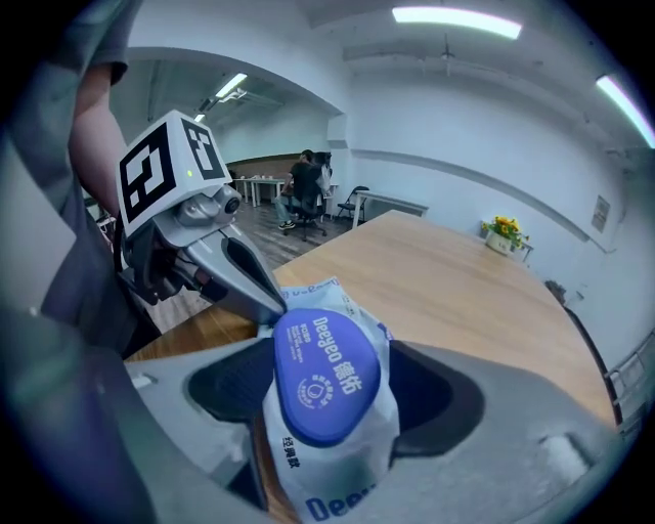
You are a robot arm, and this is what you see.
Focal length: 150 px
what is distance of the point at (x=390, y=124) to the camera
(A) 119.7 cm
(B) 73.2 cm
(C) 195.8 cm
(C)
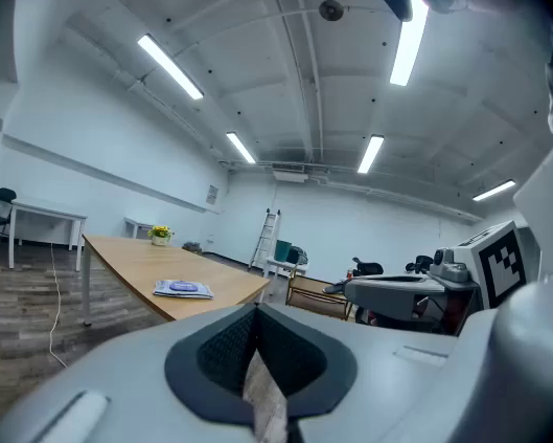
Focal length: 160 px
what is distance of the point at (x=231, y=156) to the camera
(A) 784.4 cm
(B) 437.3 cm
(B)
